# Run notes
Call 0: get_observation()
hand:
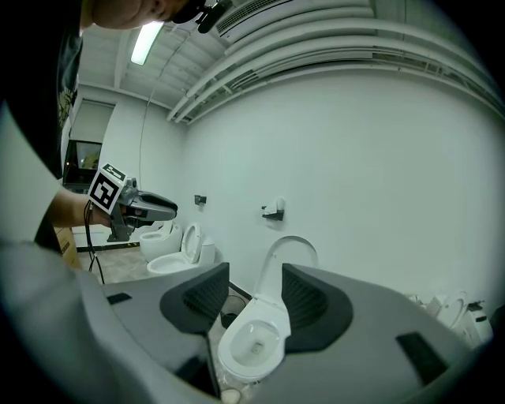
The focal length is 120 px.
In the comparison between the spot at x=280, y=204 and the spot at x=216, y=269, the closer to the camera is the spot at x=216, y=269.
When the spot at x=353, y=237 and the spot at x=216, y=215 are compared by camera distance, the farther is the spot at x=216, y=215.
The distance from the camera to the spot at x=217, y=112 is 1.6 m.
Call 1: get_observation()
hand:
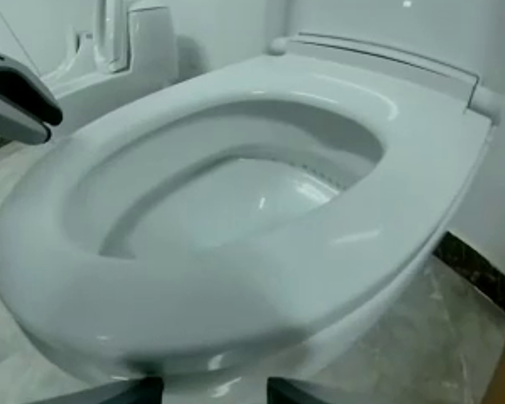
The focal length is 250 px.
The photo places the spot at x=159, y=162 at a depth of 0.3 m.
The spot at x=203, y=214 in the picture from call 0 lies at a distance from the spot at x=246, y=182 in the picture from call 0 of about 0.9 m.
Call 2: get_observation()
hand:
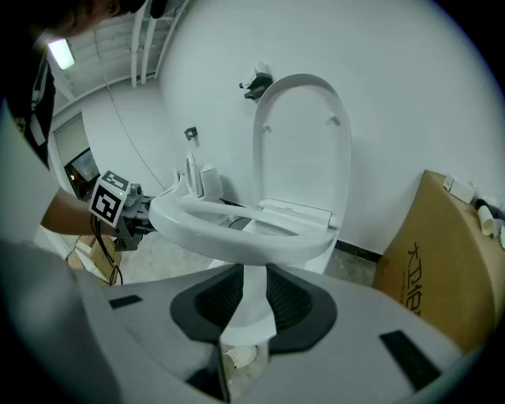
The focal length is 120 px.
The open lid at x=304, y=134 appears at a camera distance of 0.4 m.
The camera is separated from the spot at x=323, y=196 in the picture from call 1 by 0.4 m.
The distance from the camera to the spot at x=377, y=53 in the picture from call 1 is 0.4 m.
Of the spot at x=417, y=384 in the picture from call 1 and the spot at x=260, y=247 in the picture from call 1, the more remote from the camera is the spot at x=417, y=384 in the picture from call 1.
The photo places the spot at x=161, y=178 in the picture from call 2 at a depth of 1.9 m.
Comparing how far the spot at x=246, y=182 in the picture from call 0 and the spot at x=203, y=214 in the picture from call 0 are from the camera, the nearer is the spot at x=246, y=182 in the picture from call 0.
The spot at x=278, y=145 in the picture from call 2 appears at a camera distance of 0.5 m.
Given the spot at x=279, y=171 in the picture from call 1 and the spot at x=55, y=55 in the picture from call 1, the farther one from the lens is the spot at x=55, y=55 in the picture from call 1.
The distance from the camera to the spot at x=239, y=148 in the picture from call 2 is 0.9 m.
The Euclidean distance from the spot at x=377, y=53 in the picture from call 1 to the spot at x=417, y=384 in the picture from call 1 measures 0.6 m.
